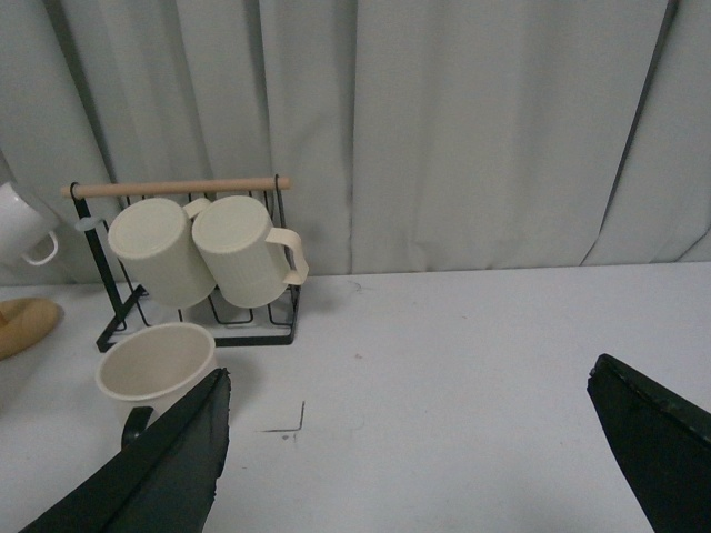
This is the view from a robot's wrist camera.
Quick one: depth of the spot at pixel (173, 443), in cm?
7.4 centimeters.

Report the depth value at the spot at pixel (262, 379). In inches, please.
18.2 inches.

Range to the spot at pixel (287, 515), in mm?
336 millimeters.

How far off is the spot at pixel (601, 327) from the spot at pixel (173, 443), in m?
0.552 meters.

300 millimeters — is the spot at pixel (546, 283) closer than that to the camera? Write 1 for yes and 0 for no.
0

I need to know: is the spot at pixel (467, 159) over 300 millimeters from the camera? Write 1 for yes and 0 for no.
1

